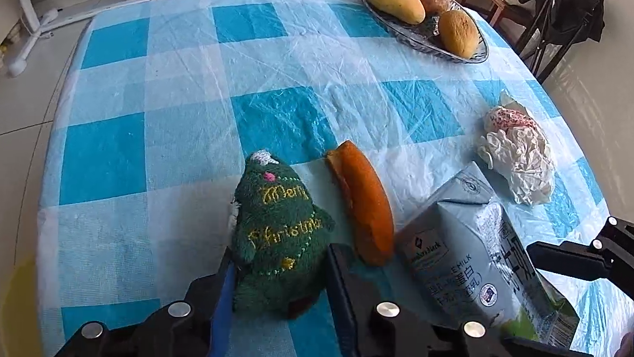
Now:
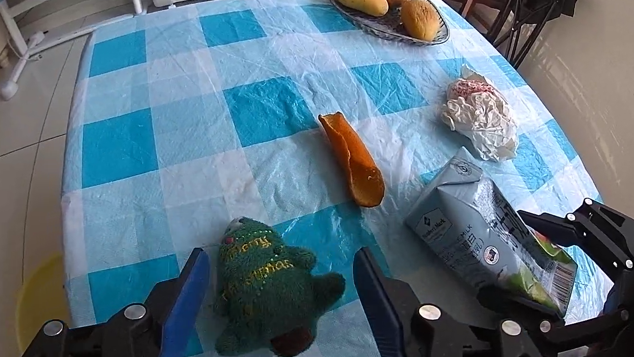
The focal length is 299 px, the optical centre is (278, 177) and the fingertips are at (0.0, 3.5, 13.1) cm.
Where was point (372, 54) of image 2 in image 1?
[406, 67]
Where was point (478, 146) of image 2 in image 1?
[514, 188]
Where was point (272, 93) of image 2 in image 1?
[289, 107]
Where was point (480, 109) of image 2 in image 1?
[522, 147]
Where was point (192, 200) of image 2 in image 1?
[181, 236]
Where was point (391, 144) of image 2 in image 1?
[421, 180]
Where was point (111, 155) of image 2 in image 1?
[94, 167]
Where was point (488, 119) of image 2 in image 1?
[529, 160]
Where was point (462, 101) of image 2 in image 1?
[503, 135]
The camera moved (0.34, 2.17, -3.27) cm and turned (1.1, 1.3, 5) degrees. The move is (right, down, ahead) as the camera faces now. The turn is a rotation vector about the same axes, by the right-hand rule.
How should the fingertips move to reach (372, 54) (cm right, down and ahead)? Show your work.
In image 1: (406, 67)
Lens distortion: too large to triangulate
Depth by eye ≈ 25.6 cm
Right of the camera ≈ 8.9 cm
Down from the camera ≈ -11.7 cm
Offset = (right, down, depth) - fingertips = (8.9, -11.7, 25.6) - (0.0, 3.5, 13.1) = (8.9, -15.2, 12.5) cm
Would the fingertips close on that exact spot? no
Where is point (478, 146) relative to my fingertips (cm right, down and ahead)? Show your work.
In image 1: (514, 188)
Lens distortion: too large to triangulate
Depth by eye ≈ 19.8 cm
Right of the camera ≈ 15.9 cm
Down from the camera ≈ -2.5 cm
Offset = (right, down, depth) - fingertips = (15.9, -2.5, 19.8) - (0.0, 3.5, 13.1) = (15.9, -6.0, 6.7) cm
Would the fingertips close on that exact spot? no
